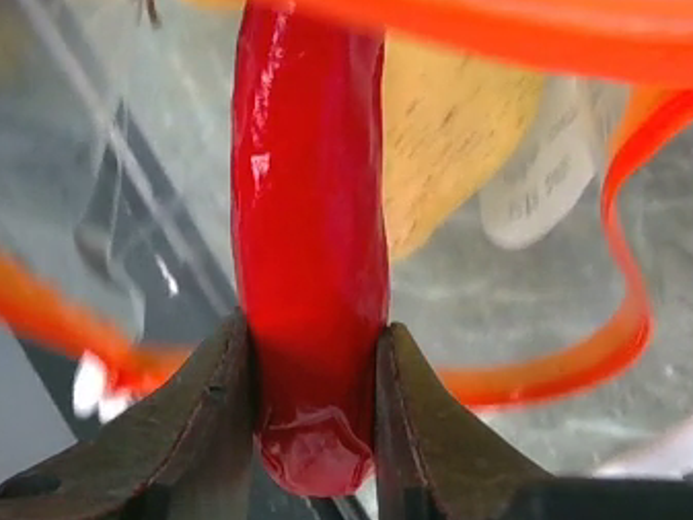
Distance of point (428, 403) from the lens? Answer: 4.0 in
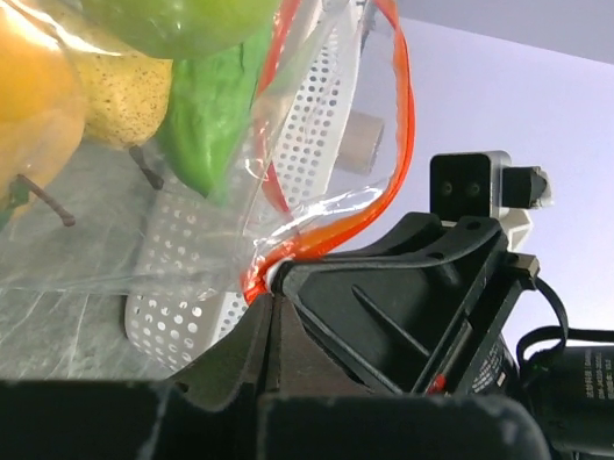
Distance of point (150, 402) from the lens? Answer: 1.3 in
